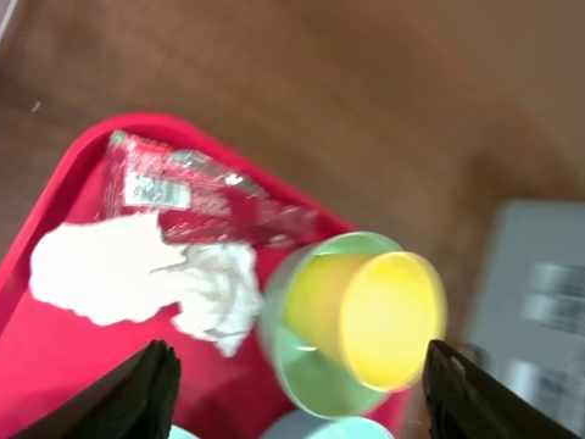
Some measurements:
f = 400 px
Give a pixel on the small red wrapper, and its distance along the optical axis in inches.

(198, 194), 8.9 inches

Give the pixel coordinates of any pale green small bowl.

(319, 393)

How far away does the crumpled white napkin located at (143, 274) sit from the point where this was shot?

About 7.8 inches from the camera.

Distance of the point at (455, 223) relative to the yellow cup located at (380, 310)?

About 7.5 inches.

